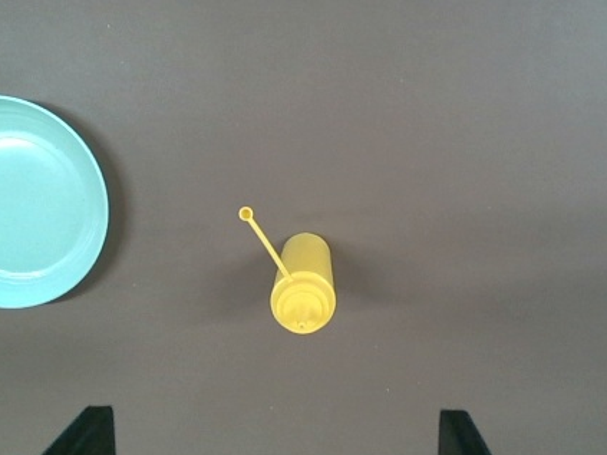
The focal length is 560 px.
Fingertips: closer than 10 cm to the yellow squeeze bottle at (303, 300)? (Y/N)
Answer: N
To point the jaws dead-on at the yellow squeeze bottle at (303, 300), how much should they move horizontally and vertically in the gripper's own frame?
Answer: right by 0.3 cm, down by 2.4 cm
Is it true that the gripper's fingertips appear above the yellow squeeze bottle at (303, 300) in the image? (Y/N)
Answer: N
